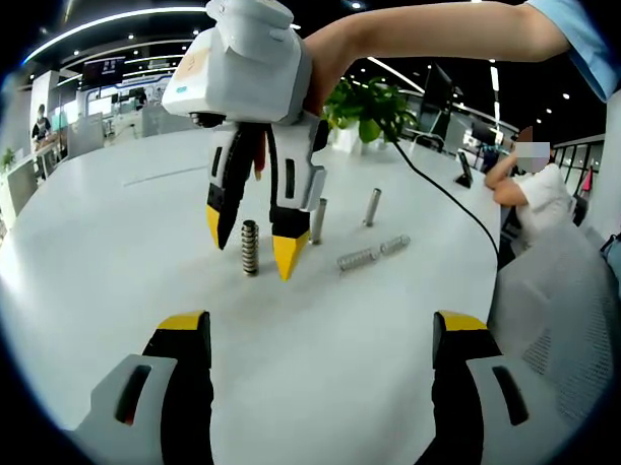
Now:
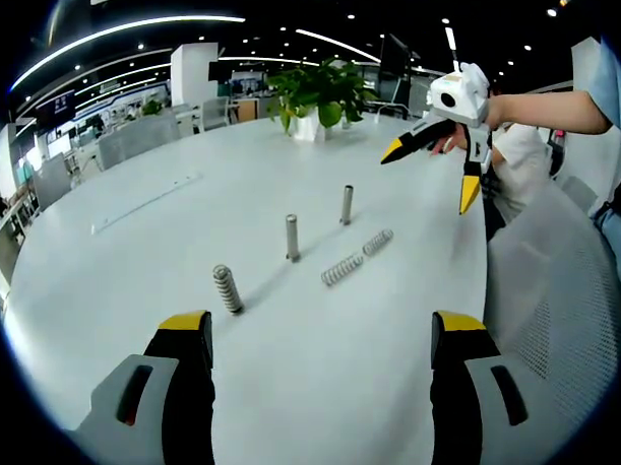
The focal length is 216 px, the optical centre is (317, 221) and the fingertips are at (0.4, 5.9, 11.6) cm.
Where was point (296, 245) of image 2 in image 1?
[319, 229]
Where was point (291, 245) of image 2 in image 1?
[315, 228]
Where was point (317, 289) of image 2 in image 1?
[332, 273]
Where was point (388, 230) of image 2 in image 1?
[406, 237]
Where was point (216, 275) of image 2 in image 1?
[245, 227]
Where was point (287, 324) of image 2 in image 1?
[297, 295]
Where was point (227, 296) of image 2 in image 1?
[248, 253]
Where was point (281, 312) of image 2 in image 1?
[294, 283]
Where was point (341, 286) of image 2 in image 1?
[354, 275]
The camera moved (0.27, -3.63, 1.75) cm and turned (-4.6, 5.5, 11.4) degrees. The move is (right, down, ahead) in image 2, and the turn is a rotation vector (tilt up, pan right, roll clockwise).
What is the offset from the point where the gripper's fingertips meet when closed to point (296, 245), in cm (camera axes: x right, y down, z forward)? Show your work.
Same point in image 1: (319, 229)
Lens distortion: small
Corrected for the turn = (319, 229) rotated by (4.6, -5.5, -11.4) degrees = (298, 213)
Disparity in y = 213 − 245 = -32 px
Pixels from centre = 213 − 221 = -8 px
Depth = (focal length × move down − pixels from centre × move ahead) ÷ disparity = (216 × (-3.63) − (-8) × 1.75) ÷ (-32) = (-784.08 − (-14)) ÷ (-32) = -770.08 ÷ (-32) = 24.1 cm
Right of the camera = (x − centre x) × depth ÷ focal length = (296 − 317) × 24.1 ÷ 216 = -2.3 cm
Down from the camera = (y − centre y) × depth ÷ focal length = (245 − 221) × 24.1 ÷ 216 = 2.7 cm
Offset = (right, down, depth) − fingertips = (-2.3, 2.7, 24.1) − (0.4, 5.9, 11.6) = (-2.7, -3.2, 12.5) cm
Would the fingertips close on that exact spot? no
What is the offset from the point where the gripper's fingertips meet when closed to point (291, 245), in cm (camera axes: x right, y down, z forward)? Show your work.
Same point in image 1: (315, 228)
Lens distortion: small
Corrected for the turn = (315, 228) rotated by (4.6, -5.5, -11.4) degrees = (294, 213)
Disparity in y = 213 − 245 = -32 px
Pixels from centre = 213 − 221 = -8 px
Depth = (focal length × move down − pixels from centre × move ahead) ÷ disparity = (216 × (-3.63) − (-8) × 1.75) ÷ (-32) = (-784.08 − (-14)) ÷ (-32) = -770.08 ÷ (-32) = 24.1 cm
Right of the camera = (x − centre x) × depth ÷ focal length = (291 − 317) × 24.1 ÷ 216 = -2.9 cm
Down from the camera = (y − centre y) × depth ÷ focal length = (245 − 221) × 24.1 ÷ 216 = 2.7 cm
Offset = (right, down, depth) − fingertips = (-2.9, 2.7, 24.1) − (0.4, 5.9, 11.6) = (-3.3, -3.2, 12.5) cm
Would the fingertips close on that exact spot? no
